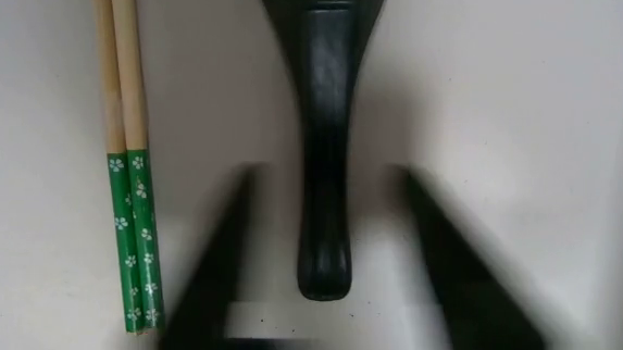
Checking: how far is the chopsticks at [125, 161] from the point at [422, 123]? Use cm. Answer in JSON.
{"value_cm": 12.6}

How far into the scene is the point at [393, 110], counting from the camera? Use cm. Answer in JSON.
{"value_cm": 15.1}

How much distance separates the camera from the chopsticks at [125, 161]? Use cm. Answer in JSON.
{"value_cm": 14.5}

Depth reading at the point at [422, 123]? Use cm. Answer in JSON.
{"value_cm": 15.2}

